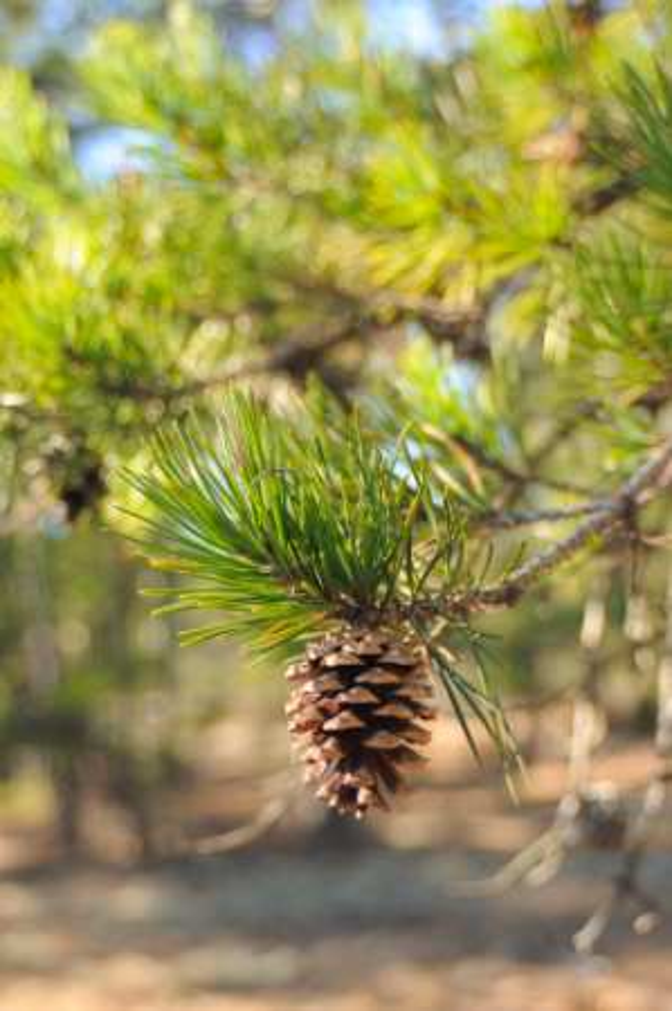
range the pine cone located at (360, 713) to the green pine sprig located at (279, 522) (inches)	2.3
pixel (46, 365)–pixel (616, 508) distance (inches)	8.9
farther from camera (pixel (46, 365) vs the green pine sprig located at (279, 522))	pixel (46, 365)
